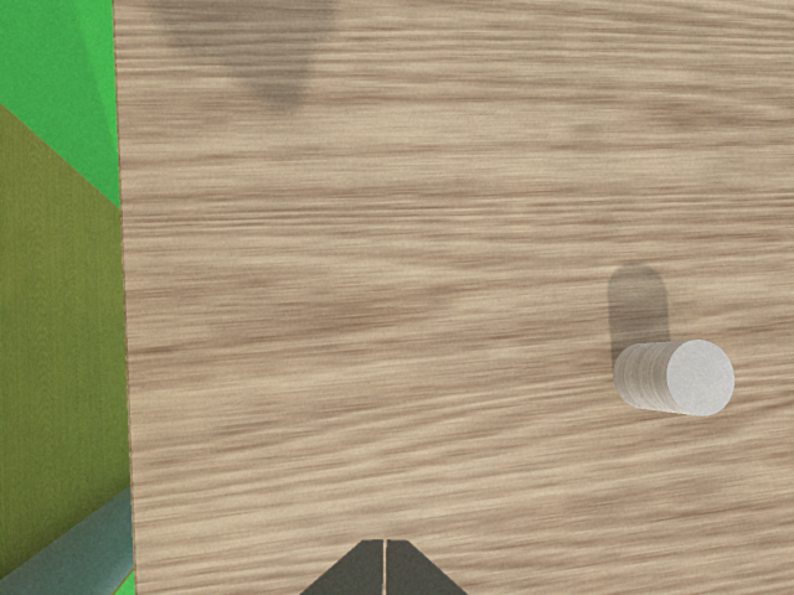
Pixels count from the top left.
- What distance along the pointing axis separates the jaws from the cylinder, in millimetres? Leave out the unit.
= 173
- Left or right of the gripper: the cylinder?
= right
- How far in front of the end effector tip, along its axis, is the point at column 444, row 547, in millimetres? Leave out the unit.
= 181
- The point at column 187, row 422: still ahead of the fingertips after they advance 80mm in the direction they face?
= yes
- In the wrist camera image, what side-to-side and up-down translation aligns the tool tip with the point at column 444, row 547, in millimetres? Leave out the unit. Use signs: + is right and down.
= [+34, +114]
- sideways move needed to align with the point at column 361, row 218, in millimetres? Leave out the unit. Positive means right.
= -16
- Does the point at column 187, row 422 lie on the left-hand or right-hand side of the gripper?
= left
